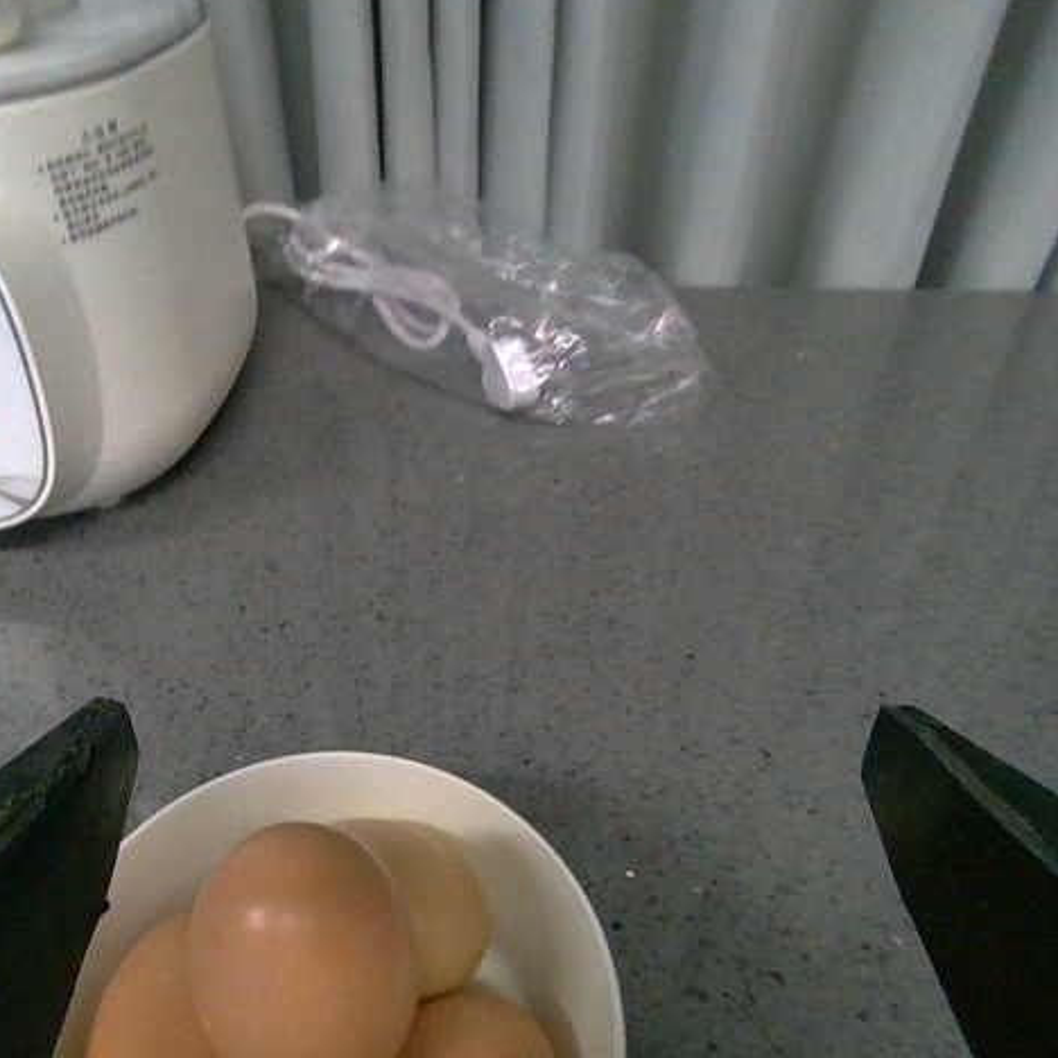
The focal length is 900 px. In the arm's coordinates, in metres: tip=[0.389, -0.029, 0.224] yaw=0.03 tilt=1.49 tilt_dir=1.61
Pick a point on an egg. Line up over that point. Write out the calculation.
Egg: at (301, 934)
Going straight down, the gripper lands: below the image
Offset right in the image ~ -0.030 m
Offset up in the image ~ 0.016 m
Image right, in the arm's axes = (cos(yaw), sin(yaw)) = (cos(0.03), sin(0.03)) = (1.000, 0.030)
Image up, in the arm's axes = (-sin(yaw), cos(yaw)) = (-0.030, 1.000)
Move = offset right * image right + offset up * image up = -0.030 * (1.000, 0.030) + 0.016 * (-0.030, 1.000) = (-0.030, 0.015) m
Target = tip + move = (0.389, -0.029) + (-0.030, 0.015) = (0.359, -0.014) m
Length of the move = sqrt((-0.030)**2 + 0.015**2) = 0.034 m
Lined up to begin with (within 0.02 m)? 0.034 >= 0.02, so no
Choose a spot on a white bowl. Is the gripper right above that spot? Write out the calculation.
White bowl: at (548, 961)
Going straight down, the gripper lands: below the image
Offset right in the image ~ 0.016 m
Offset up in the image ~ 0.037 m
Image right, in the arm's axes = (cos(yaw), sin(yaw)) = (cos(0.03), sin(0.03)) = (1.000, 0.030)
Image up, in the arm's axes = (-sin(yaw), cos(yaw)) = (-0.030, 1.000)
Move = offset right * image right + offset up * image up = 0.016 * (1.000, 0.030) + 0.037 * (-0.030, 1.000) = (0.015, 0.037) m
Target = tip + move = (0.389, -0.029) + (0.015, 0.037) = (0.404, 0.008) m
Length of the move = sqrt(0.015**2 + 0.037**2) = 0.040 m
Lined up (within 0.02 m)? 0.040 >= 0.02, so no
